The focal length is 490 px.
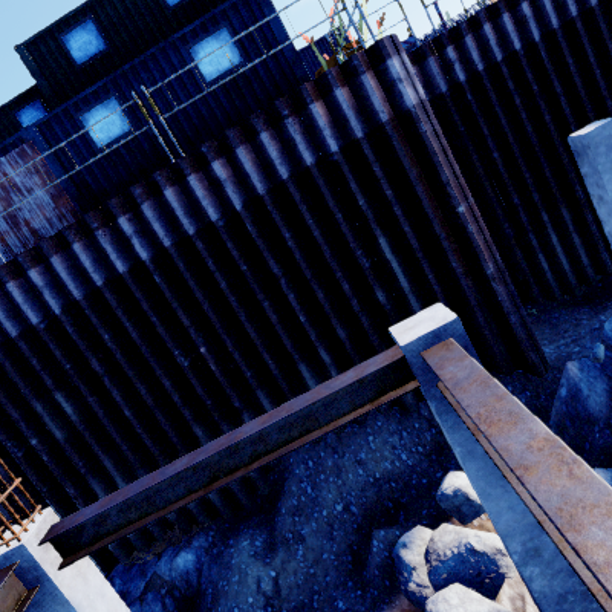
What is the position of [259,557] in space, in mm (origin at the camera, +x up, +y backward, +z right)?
(-4593, -8967, -868)

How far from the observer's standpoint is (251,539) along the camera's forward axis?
370 inches

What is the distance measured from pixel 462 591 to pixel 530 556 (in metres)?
1.30

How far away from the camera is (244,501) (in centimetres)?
1030

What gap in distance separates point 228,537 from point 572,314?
10023mm

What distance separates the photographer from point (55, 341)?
9387mm

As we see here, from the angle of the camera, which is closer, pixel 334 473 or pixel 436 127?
pixel 436 127

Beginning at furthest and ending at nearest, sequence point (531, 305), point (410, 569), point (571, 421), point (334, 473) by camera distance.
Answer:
1. point (531, 305)
2. point (334, 473)
3. point (571, 421)
4. point (410, 569)

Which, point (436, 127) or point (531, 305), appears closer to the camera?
point (436, 127)

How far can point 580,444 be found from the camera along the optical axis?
778 centimetres

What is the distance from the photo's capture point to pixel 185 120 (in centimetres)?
1084

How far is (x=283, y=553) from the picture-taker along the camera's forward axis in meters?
8.90

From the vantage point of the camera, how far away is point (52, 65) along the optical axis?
500 inches

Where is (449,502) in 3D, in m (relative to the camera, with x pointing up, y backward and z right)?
(-3.06, -7.72, 2.22)

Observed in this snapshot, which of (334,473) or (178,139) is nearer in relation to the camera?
(334,473)

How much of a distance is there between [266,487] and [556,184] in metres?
10.5

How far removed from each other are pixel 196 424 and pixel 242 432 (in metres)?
5.08

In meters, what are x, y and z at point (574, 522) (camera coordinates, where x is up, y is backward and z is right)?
(-0.99, -2.29, 1.23)

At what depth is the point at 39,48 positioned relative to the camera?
41.4 feet

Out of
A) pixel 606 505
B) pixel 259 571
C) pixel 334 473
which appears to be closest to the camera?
pixel 606 505

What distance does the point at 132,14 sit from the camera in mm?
12494

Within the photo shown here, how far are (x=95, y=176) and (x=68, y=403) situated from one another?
5098mm

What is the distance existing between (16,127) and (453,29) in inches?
524
